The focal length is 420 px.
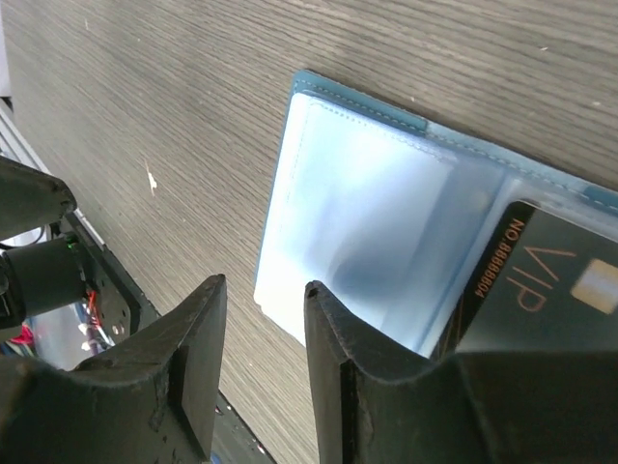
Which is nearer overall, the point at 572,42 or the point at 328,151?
the point at 572,42

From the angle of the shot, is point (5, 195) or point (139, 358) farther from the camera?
point (5, 195)

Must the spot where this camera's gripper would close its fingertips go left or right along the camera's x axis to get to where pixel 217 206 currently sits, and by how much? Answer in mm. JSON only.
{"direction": "left", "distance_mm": 32}

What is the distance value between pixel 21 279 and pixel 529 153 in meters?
0.365

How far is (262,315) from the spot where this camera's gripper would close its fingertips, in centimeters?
6.8

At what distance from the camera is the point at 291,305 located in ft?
0.562

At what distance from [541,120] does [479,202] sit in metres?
0.024

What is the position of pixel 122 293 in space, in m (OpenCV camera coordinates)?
(-0.151, 0.049, 0.323)

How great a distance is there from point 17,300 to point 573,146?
0.372 metres

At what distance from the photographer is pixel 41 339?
652mm

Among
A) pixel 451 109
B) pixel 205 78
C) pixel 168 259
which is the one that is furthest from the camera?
pixel 168 259

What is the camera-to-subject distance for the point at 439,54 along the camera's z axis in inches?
4.79

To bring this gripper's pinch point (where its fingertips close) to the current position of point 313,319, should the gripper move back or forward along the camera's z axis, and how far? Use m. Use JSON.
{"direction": "back", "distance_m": 0.028}

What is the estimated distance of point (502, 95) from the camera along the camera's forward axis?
11.4 centimetres

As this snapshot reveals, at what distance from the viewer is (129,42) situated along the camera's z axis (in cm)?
23.7

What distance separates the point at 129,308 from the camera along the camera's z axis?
317 mm

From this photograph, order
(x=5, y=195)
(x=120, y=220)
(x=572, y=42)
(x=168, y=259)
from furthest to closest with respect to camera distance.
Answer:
(x=120, y=220)
(x=168, y=259)
(x=5, y=195)
(x=572, y=42)

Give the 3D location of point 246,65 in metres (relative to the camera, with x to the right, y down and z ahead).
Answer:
(-0.027, -0.071, 0.176)

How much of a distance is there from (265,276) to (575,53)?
12.3 cm

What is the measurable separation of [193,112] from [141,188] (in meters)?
0.088

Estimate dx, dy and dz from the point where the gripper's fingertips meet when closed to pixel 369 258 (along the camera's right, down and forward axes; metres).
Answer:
(0.036, -0.011, -0.006)

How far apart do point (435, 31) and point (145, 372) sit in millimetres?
115

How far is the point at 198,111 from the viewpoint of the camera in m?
0.207

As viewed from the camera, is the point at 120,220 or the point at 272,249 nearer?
the point at 272,249

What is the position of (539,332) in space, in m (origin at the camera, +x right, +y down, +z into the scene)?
(0.059, 0.026, 0.112)

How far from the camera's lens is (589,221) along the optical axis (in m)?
0.101

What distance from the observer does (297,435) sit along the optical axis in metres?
0.216
